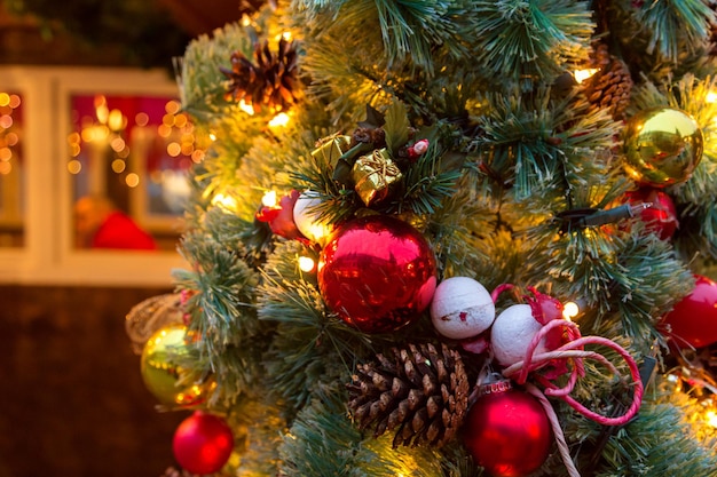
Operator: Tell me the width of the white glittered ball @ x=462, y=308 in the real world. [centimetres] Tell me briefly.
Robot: Around 4.2 cm, I'd say.
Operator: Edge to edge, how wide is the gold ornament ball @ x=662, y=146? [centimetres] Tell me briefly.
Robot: The gold ornament ball @ x=662, y=146: about 6.0 cm.
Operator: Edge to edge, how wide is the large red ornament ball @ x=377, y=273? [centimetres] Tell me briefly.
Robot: Probably around 7.5 cm.
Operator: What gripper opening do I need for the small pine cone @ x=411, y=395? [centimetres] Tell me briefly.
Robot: 6.2 cm
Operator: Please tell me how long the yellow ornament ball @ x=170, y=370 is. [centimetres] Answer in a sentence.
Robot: I'd put the yellow ornament ball @ x=170, y=370 at 6.7 cm.
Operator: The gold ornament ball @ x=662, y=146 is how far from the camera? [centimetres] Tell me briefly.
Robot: Looks like 68.6 cm.
